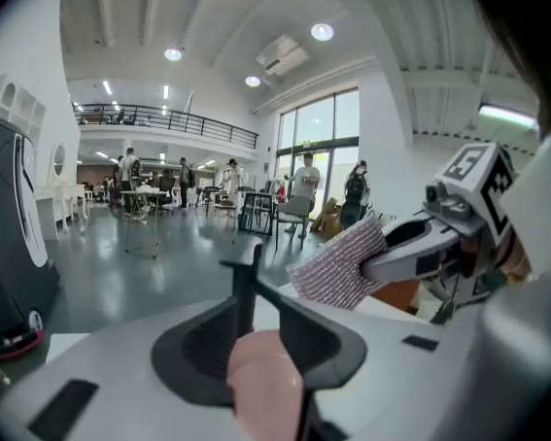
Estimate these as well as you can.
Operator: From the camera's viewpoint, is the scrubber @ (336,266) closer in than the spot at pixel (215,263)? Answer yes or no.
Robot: yes
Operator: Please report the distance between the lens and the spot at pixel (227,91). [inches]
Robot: 184.5 in
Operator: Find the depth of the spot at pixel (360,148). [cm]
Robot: 328.6 cm
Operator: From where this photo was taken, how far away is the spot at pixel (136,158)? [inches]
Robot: 90.4 in
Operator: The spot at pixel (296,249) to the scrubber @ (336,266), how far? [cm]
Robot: 212.2 cm
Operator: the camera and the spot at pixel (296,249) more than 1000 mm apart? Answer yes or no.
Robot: yes
